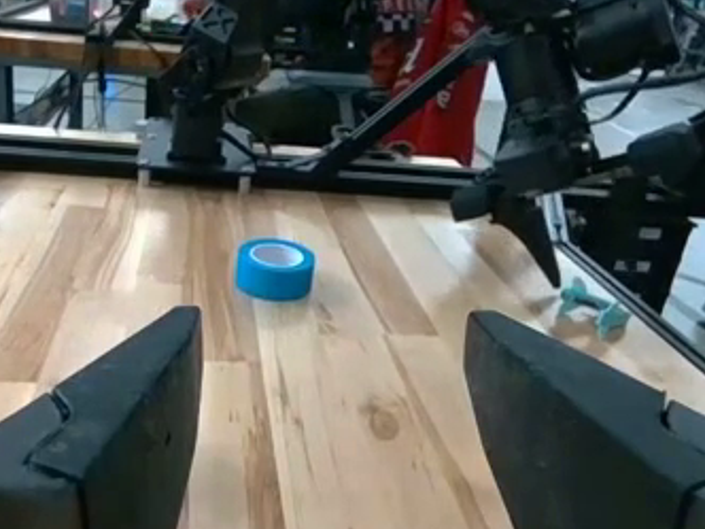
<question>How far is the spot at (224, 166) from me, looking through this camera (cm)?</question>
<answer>74.7 centimeters</answer>
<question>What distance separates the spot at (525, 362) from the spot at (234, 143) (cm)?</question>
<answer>72.3 centimeters</answer>
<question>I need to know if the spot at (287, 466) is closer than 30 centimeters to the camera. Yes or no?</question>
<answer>No</answer>
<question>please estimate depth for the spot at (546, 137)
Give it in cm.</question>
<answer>55.4 centimeters</answer>
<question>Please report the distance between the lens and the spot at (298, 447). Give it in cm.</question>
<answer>38.2 centimeters</answer>
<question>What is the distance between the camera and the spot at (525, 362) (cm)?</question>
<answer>9.1 centimeters</answer>
